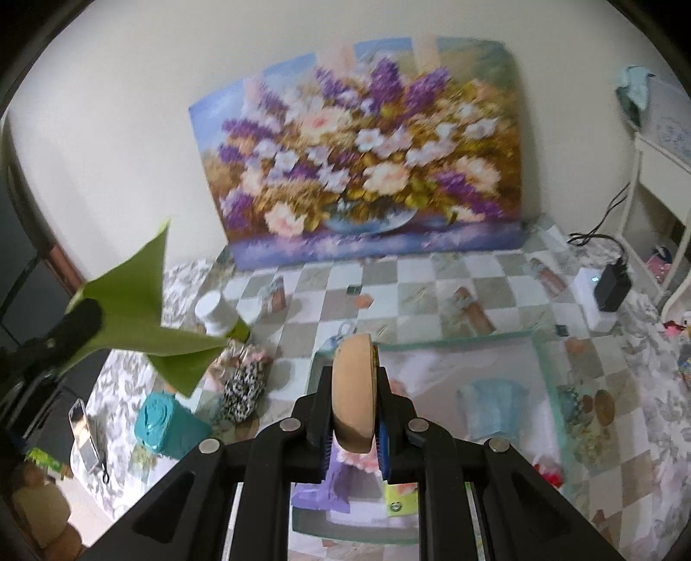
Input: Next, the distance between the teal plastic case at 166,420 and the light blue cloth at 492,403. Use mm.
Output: 379 millimeters
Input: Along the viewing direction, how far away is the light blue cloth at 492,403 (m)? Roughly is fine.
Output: 0.24 meters
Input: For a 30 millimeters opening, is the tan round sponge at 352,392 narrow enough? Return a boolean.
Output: True
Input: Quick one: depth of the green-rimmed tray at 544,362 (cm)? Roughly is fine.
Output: 25 centimeters
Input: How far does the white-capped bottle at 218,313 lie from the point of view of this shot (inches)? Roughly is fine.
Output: 14 inches
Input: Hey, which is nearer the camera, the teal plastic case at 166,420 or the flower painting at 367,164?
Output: The teal plastic case
